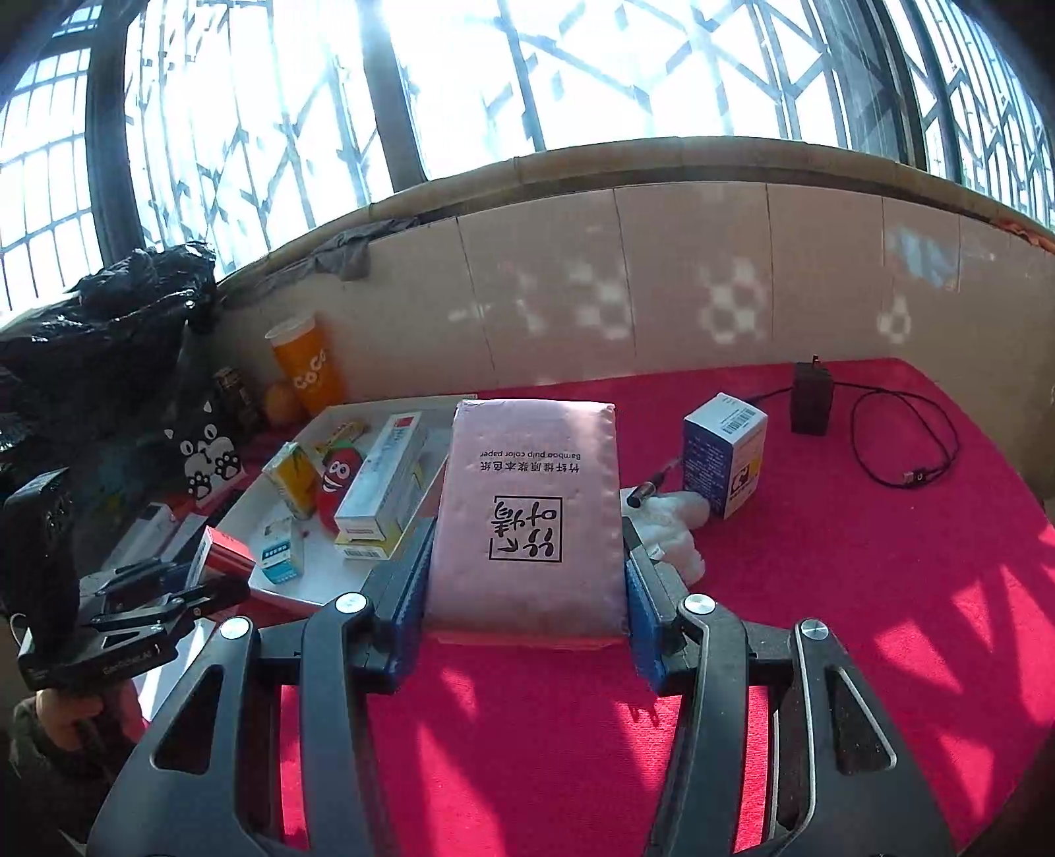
The blue-white box near [726, 455] would linger in the frame longest under a pan in which direction, right or left?
1: left
2: right
2
To slide the red-sided box near [221, 558] away from the centre of the photo, which side of it should you push on, left or right?
1: right
2: left
1
From the viewpoint of someone looking out from the camera, is the red-sided box near [221, 558] on their left or right?
1: right
2: left
2
